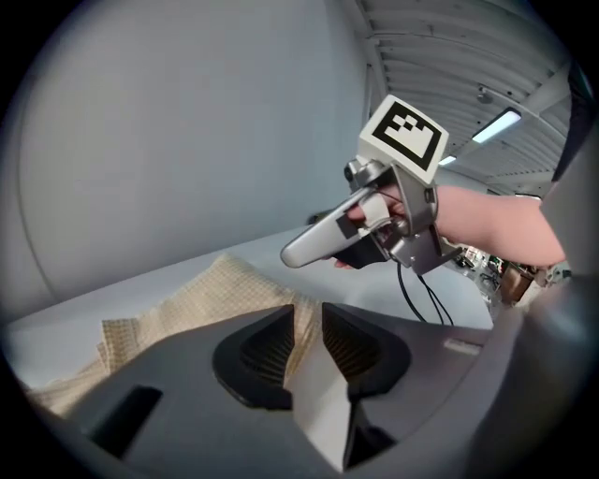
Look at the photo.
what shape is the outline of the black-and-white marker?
square
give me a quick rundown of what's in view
A checkered tan cloth lies on a pale surface in front of a plain light wall, with black gripper fingers in the foreground. On the right, a person's arm reaches in holding a metallic handheld device with a black-and-white marker on it. Ceiling lights and some clutter show in the background on the right.
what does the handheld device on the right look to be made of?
It looks mostly like silver metal, with some black and white parts.
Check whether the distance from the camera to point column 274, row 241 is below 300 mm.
no
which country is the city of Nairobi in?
Nairobi is in Kenya.
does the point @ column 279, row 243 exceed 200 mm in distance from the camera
yes
